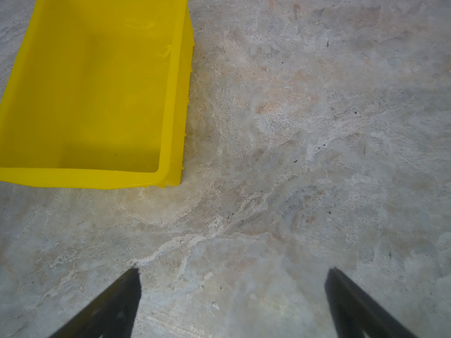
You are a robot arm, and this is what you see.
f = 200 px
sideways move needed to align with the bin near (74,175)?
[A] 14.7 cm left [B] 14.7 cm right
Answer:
A
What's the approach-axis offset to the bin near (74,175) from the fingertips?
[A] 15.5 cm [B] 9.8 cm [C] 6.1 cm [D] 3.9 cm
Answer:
B
